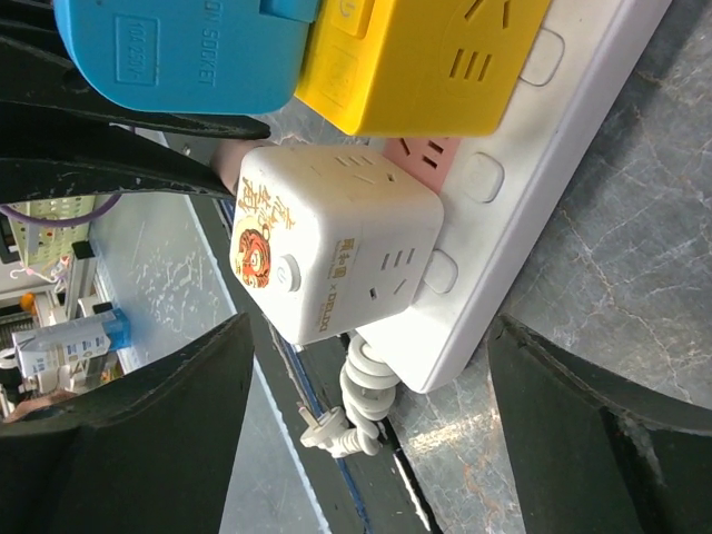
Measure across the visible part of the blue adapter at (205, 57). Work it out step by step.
True span ~ 5.3 cm
Endpoints: (70, 57), (302, 57)
Span in the image = 302 - 70 = 232 px
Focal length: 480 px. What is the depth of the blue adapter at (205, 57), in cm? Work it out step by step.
Depth = focal length * true span / span in the image = 480 * 5.3 / 232 = 11.0 cm
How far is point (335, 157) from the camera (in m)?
0.178
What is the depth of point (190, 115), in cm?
20.4
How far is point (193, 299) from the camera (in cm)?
47.0
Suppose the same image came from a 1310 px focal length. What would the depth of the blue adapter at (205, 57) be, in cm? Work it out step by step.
Depth = focal length * true span / span in the image = 1310 * 5.3 / 232 = 29.9 cm
